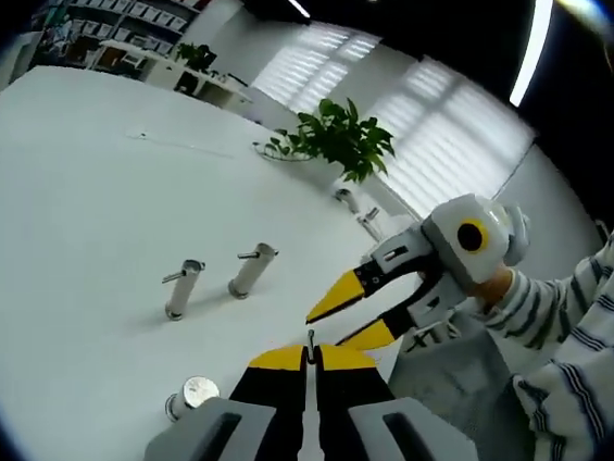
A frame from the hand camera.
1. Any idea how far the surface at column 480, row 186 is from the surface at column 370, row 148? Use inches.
74.7 in
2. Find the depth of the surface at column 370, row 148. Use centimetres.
78.8 cm
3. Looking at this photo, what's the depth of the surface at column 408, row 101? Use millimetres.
2208 mm
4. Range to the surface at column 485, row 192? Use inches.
72.2 in
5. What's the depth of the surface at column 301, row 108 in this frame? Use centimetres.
299.8 cm
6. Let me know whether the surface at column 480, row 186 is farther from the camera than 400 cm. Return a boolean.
false
